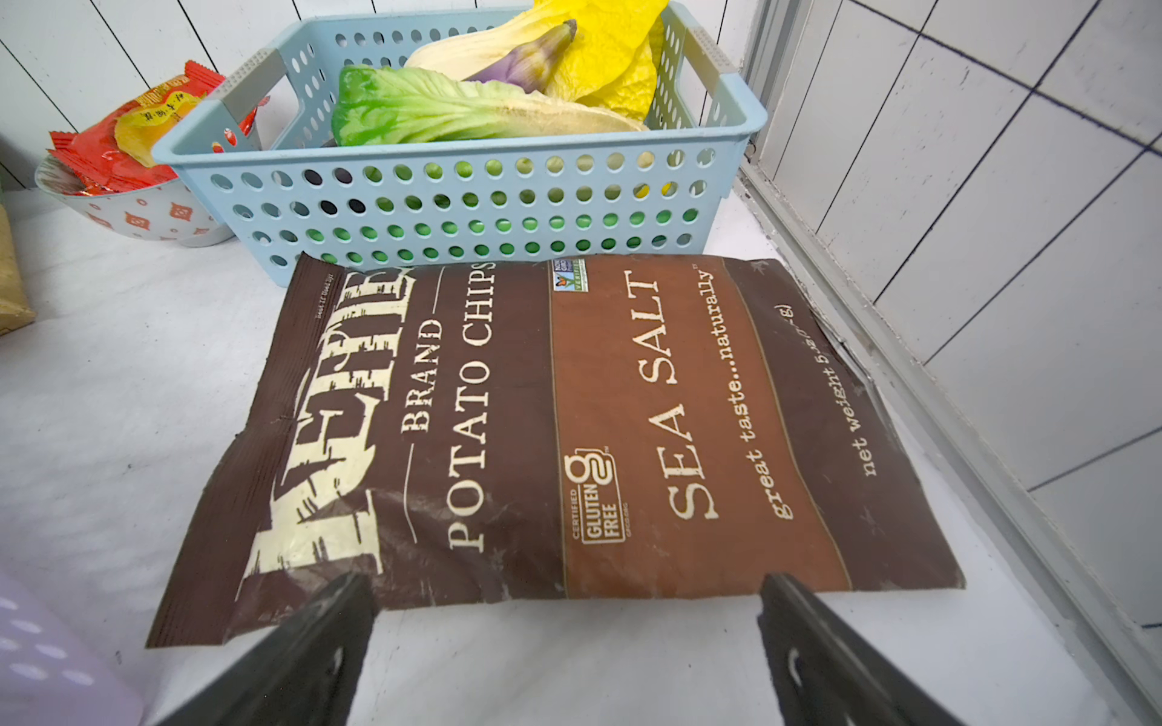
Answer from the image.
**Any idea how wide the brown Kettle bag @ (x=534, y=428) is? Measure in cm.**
14.8

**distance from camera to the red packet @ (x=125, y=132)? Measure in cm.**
25.6

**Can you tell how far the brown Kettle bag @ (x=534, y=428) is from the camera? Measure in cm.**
16.3

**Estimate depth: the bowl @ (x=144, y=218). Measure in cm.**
23.5

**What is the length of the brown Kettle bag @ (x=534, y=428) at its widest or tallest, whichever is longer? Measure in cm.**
29.5

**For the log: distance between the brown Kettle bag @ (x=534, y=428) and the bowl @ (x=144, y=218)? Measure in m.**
0.263

